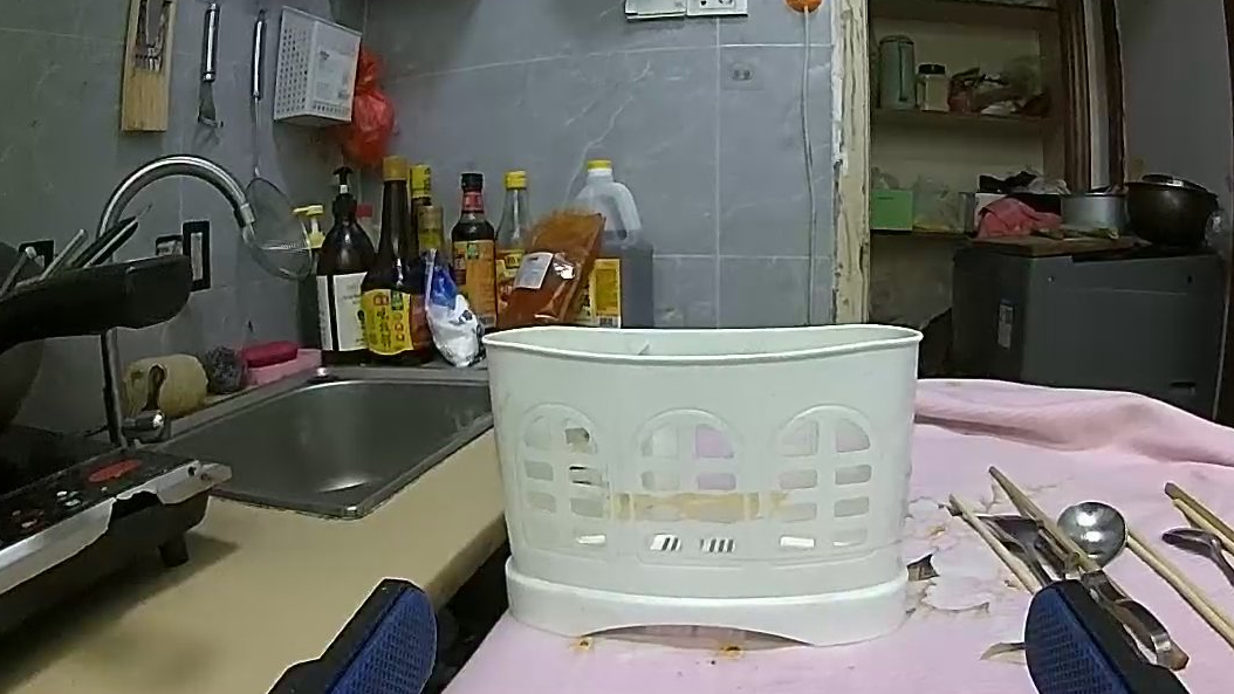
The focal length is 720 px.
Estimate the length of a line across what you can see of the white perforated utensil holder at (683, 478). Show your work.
Physical size ≈ 17.3 cm
Opposite edges: (504, 484), (906, 484)
Size in pixels = 906 - 504 = 402 px
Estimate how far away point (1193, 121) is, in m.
1.35
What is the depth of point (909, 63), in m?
2.08
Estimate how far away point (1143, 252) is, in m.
1.29
